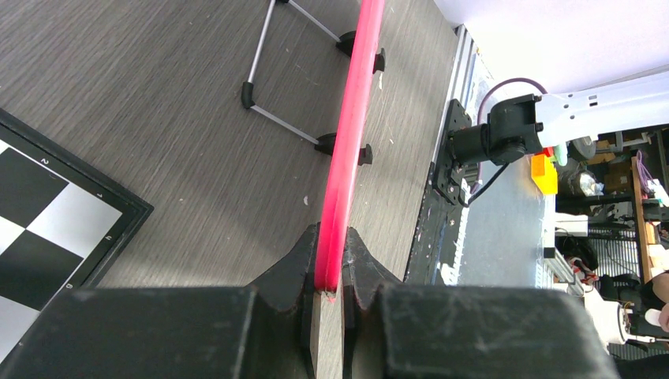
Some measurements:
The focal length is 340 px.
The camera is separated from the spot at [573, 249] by 341.8 centimeters.
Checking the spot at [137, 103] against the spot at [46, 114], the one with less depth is the spot at [46, 114].
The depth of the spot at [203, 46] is 31.6 centimeters.
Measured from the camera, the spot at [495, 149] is 52.0 centimeters away.
